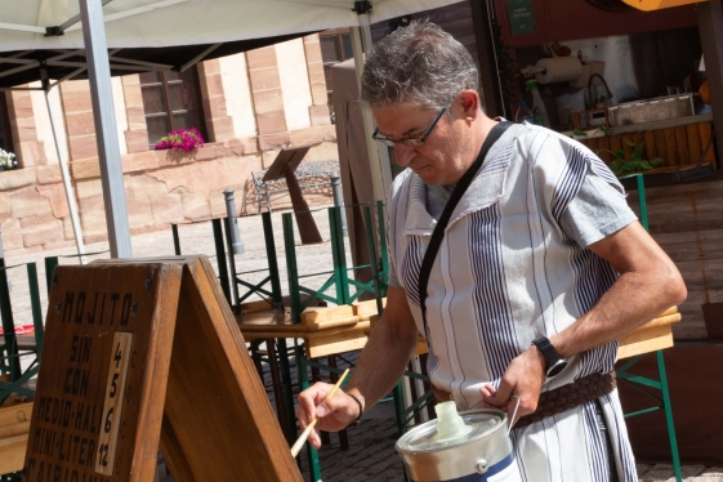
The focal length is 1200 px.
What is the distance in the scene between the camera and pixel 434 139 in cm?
210

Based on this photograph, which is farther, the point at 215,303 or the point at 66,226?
the point at 66,226

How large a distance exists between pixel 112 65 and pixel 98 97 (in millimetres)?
4200

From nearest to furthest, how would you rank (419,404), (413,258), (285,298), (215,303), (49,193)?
1. (215,303)
2. (413,258)
3. (419,404)
4. (285,298)
5. (49,193)

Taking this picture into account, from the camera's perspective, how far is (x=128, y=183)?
19253 millimetres

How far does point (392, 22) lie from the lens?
6.54 meters

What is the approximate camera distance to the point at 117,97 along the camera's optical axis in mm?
19591

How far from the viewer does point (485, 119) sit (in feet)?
7.17

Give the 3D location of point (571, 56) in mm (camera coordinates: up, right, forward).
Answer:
(1066, 1211, 6936)

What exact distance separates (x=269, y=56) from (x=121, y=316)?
19558mm

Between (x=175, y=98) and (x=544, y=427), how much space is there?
19545 millimetres

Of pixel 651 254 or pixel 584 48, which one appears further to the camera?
pixel 584 48

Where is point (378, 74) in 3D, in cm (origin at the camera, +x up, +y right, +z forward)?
(29, 3, 209)

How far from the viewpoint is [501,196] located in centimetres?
210

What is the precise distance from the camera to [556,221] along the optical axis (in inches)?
82.2

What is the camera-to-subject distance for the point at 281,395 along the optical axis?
248 inches

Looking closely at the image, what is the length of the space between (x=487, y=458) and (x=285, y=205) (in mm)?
18675

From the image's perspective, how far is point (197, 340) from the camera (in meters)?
1.96

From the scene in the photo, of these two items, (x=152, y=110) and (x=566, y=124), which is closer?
(x=566, y=124)

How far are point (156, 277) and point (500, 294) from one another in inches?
23.7

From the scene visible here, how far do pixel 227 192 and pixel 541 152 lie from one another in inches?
527

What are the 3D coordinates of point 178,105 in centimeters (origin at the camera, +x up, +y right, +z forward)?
(240, -323, 2115)

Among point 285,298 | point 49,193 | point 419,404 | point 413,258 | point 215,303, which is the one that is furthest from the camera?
point 49,193
